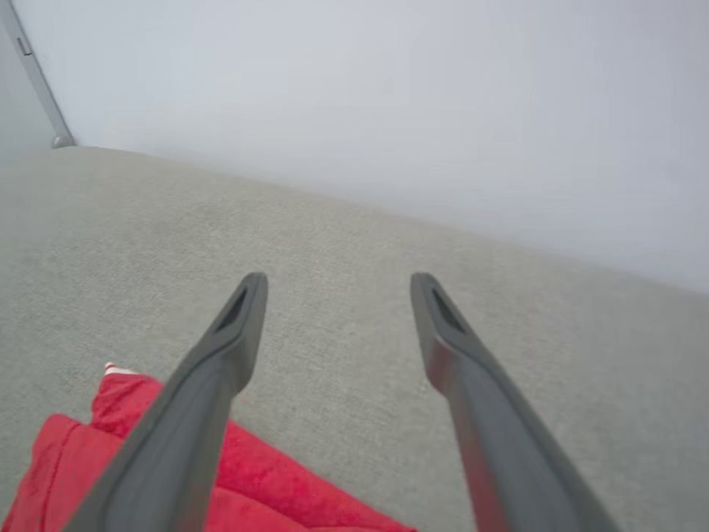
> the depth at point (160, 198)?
Roughly 44.4 cm.
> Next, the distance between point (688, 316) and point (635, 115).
Roughly 24.8 cm.
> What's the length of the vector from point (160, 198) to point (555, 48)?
Roughly 51.4 cm.
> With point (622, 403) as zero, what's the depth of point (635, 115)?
Roughly 16.8 cm.
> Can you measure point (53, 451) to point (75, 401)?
Roughly 7.1 cm.
